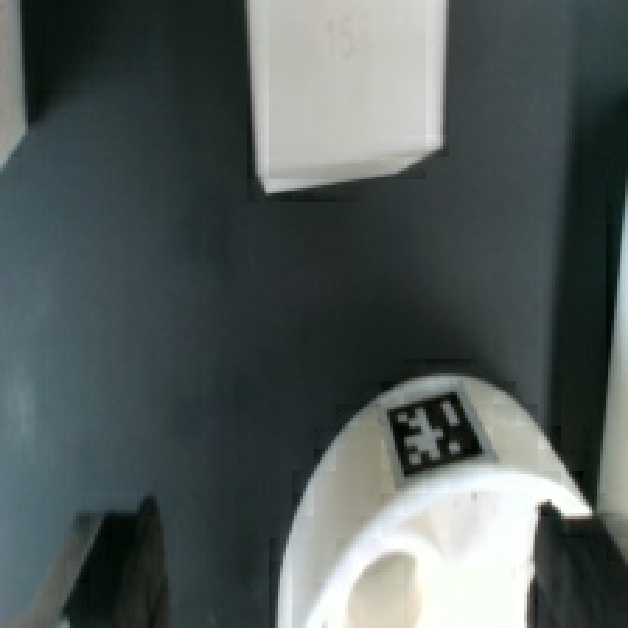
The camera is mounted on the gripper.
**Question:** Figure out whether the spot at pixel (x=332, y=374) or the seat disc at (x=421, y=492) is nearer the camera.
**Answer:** The seat disc at (x=421, y=492) and the spot at pixel (x=332, y=374) differ in depth, and the closer of them is the seat disc at (x=421, y=492).

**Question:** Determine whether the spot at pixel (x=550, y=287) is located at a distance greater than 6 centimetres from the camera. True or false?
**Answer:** True.

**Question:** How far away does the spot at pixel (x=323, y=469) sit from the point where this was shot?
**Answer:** The spot at pixel (x=323, y=469) sits 13.2 centimetres from the camera.

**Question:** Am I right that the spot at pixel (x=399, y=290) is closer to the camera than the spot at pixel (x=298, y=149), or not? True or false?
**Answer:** False.

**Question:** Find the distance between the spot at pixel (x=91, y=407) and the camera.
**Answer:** The spot at pixel (x=91, y=407) appears at a camera distance of 12.6 centimetres.

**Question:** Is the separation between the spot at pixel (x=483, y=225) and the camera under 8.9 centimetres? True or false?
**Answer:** False.

